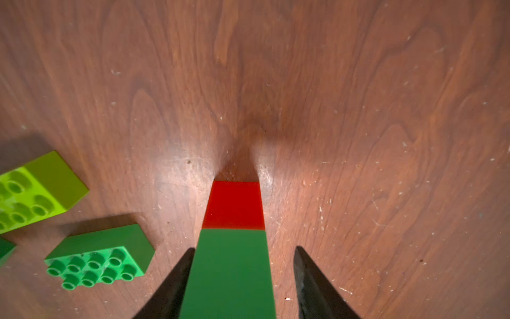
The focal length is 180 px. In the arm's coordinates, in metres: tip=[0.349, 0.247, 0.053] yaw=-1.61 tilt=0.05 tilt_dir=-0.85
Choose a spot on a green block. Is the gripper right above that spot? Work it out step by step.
Green block: at (231, 270)
Spot straight below the gripper: (245, 205)
Error right in the picture ≈ -0.007 m
Error up in the picture ≈ 0.020 m, ignoring height (the point only appears below the landing spot because of the viewpoint)
Picture right, in the arm's axes = (cos(yaw), sin(yaw)) = (cos(-1.61), sin(-1.61)) = (-0.039, -0.999)
Picture up, in the arm's axes = (-sin(yaw), cos(yaw)) = (0.999, -0.039)
Move = error right · picture right + error up · picture up = -0.007 · (-0.039, -0.999) + 0.020 · (0.999, -0.039) = (0.020, 0.006) m
Target = tip + move = (0.349, 0.247) + (0.020, 0.006) = (0.369, 0.253) m
Length of the move = √(0.020² + 0.006²) = 0.021 m
Lined up (within 0.02 m)? 0.021 ≥ 0.02, so no
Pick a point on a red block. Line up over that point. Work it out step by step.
Red block: at (234, 204)
Spot straight below the gripper: (245, 205)
Error right in the picture ≈ -0.007 m
Error up in the picture ≈ 0.021 m
Picture right, in the arm's axes = (cos(yaw), sin(yaw)) = (cos(-1.61), sin(-1.61)) = (-0.039, -0.999)
Picture up, in the arm's axes = (-sin(yaw), cos(yaw)) = (0.999, -0.039)
Move = error right · picture right + error up · picture up = -0.007 · (-0.039, -0.999) + 0.021 · (0.999, -0.039) = (0.021, 0.006) m
Target = tip + move = (0.349, 0.247) + (0.021, 0.006) = (0.370, 0.253) m
Length of the move = √(0.021² + 0.006²) = 0.022 m
Lined up before the move (within 0.02 m)? 0.022 ≥ 0.02, so no
